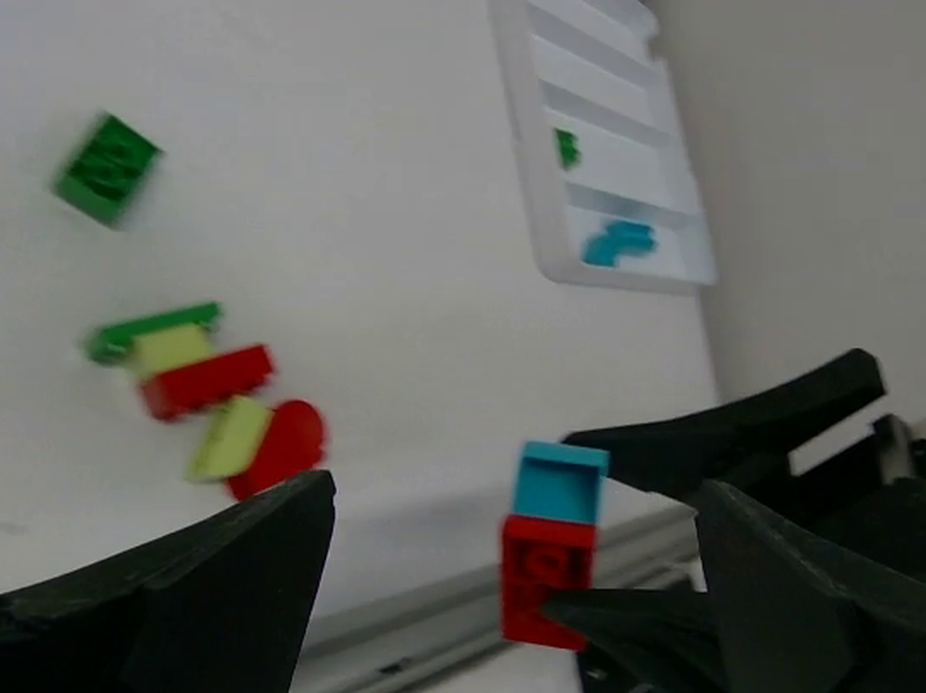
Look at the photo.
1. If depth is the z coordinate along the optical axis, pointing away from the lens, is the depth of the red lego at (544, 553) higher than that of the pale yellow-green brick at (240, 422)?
no
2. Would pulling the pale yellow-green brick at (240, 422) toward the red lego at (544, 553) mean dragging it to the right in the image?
yes
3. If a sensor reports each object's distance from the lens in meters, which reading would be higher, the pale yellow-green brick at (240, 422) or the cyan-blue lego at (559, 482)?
the pale yellow-green brick
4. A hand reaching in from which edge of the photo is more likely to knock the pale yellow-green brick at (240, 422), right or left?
left
